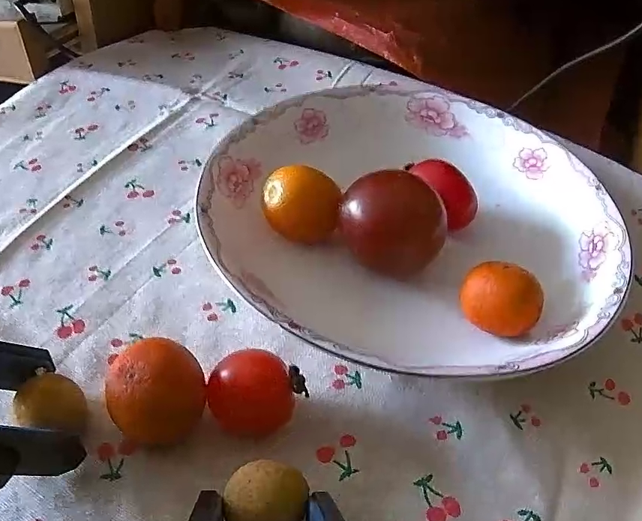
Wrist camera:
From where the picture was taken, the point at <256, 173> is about 25.2 centimetres away.
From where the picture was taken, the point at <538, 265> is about 23.0 centimetres away.
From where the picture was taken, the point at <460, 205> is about 23.3 centimetres away.
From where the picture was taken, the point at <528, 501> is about 16.3 centimetres away.
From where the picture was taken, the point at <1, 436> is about 13.2 centimetres away.
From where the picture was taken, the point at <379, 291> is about 21.9 centimetres away.
